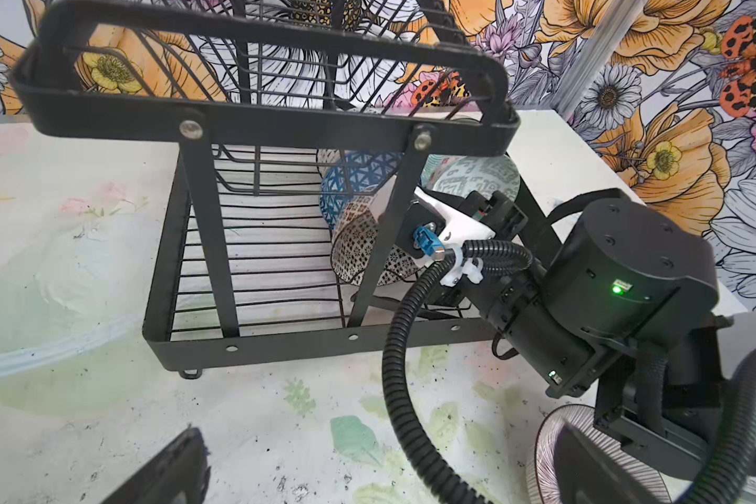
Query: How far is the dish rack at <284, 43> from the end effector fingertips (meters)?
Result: Something like 0.127 m.
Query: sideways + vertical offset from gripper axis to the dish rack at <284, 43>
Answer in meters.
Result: Move 0.033 m to the left and 0.092 m up.
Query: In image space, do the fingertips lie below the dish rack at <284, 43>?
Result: Yes.
